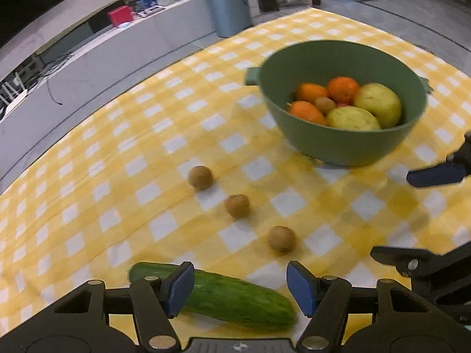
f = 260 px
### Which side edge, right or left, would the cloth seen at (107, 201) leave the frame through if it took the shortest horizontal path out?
Left.

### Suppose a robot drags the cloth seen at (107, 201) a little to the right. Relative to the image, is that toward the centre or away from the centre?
Toward the centre.

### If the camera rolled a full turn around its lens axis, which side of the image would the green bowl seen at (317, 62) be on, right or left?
Right.

